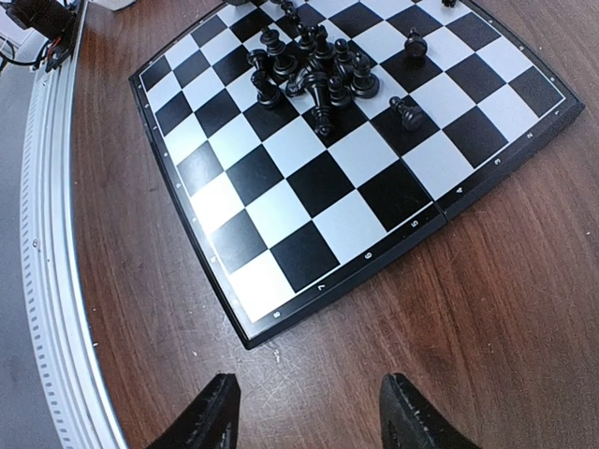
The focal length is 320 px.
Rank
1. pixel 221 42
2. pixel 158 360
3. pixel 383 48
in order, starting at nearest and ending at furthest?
pixel 383 48 < pixel 158 360 < pixel 221 42

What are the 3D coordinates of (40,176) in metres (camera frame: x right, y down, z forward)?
(-0.337, -0.058, 0.307)

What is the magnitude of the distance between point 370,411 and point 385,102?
194mm

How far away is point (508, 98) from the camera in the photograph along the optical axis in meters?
0.166

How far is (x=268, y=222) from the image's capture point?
7.62 inches

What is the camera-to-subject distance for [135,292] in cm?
23.3

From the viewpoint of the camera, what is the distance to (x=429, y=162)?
0.571 ft

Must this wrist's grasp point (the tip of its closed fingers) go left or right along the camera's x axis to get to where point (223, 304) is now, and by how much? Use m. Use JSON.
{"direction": "left", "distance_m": 0.053}

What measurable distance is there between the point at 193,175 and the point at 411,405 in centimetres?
19.8

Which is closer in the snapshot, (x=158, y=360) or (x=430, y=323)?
(x=430, y=323)

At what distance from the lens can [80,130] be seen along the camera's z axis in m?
0.299

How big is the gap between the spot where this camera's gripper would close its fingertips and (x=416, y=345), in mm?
105

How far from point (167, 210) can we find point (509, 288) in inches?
9.84

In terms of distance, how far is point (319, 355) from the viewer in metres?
0.186

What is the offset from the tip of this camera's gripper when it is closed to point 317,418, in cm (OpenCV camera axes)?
(0.7, 7.2, 8.6)

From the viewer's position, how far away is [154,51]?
28.6 cm

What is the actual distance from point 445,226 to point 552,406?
0.145 m

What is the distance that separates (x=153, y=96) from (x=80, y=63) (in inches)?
9.59

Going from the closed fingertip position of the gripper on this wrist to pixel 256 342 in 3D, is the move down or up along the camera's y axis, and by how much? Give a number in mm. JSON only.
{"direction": "down", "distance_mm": 19}

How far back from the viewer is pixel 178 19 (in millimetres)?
289

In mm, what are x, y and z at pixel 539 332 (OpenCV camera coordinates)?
(145, 68, 151)

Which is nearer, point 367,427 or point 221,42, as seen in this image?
point 367,427

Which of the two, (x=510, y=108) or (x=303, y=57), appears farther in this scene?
(x=303, y=57)

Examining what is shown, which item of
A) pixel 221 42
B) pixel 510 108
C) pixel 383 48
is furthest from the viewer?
pixel 221 42

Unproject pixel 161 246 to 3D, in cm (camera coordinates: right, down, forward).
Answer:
(-11.2, 1.9, 23.3)

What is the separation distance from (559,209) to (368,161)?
0.435 ft

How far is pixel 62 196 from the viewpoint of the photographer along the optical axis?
0.286 m
